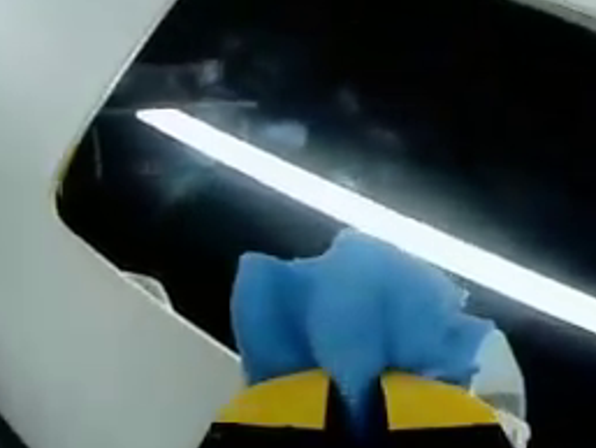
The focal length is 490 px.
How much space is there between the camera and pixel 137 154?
18.5 cm

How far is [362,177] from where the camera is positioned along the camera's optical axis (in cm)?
15.5

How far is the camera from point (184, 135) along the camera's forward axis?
180mm

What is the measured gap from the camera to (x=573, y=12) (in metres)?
0.15

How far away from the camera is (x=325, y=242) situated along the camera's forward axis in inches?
6.02

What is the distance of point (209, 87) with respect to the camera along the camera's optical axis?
7.22 inches

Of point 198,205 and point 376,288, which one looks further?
point 198,205

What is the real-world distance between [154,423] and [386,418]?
0.10m

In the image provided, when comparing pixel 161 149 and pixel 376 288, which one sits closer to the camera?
pixel 376 288

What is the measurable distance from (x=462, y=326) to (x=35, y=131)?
0.21m

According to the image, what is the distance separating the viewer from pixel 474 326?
123 millimetres

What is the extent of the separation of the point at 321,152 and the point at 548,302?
0.09 meters

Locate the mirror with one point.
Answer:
(490, 119)

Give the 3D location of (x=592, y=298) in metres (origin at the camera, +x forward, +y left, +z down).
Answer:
(0.123, -0.085, 0.024)

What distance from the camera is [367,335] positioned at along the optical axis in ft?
0.38

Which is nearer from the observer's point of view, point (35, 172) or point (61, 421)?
point (61, 421)

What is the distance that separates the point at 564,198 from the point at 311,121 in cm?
8.8

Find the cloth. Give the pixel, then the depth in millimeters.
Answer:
(349, 312), 117 millimeters

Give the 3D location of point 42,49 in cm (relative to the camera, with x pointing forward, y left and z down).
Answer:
(23.3, 14.4, -9.1)
